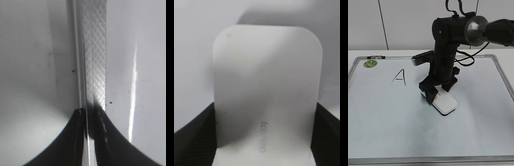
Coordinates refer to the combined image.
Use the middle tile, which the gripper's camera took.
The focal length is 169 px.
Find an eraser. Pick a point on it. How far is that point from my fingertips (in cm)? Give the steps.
Where the fingertips would meet: pixel (263, 112), depth ~ 12.1 cm
Eraser: pixel (266, 86), depth ~ 9.8 cm
Ahead = object depth - fingertip depth = 9.8 - 12.1 = -2.3 cm
Right of the fingertips ~ 0.2 cm
Down from the fingertips ~ -2.0 cm
Distance = sqrt(ahead**2 + right**2 + down**2) = sqrt((-2.3)**2 + 0.2**2 + (-2.0)**2) = 3.1 cm
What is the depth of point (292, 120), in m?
0.101
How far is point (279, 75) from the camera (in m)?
0.096
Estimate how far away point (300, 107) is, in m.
0.099
